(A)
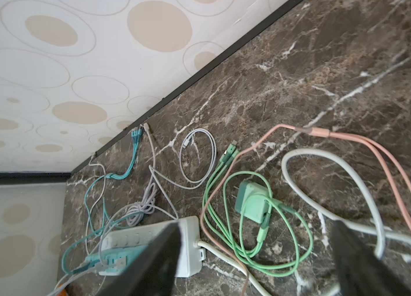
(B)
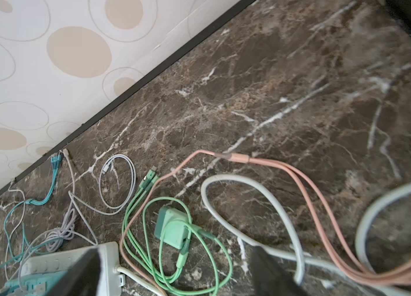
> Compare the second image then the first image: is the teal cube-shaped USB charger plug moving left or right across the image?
Right.
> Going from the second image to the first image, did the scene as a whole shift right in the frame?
Yes.
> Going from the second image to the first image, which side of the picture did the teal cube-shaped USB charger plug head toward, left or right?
Right.
